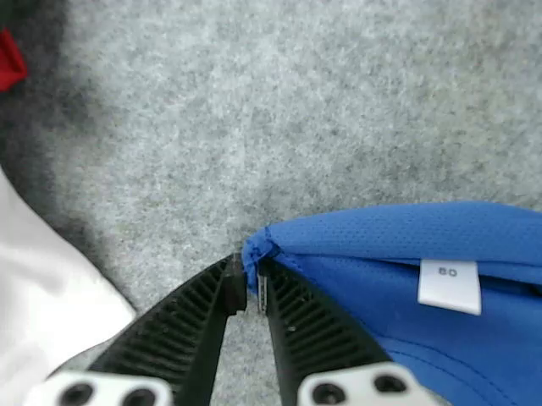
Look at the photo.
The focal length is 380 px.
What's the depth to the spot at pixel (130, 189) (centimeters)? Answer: approx. 12.2 cm
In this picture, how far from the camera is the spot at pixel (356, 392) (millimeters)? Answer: approx. 70 mm
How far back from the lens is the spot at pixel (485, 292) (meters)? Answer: approx. 0.112 m
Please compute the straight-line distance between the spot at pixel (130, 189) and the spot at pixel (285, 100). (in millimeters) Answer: approx. 55 mm
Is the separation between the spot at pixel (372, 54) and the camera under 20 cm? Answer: yes
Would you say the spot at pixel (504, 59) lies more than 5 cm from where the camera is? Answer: yes
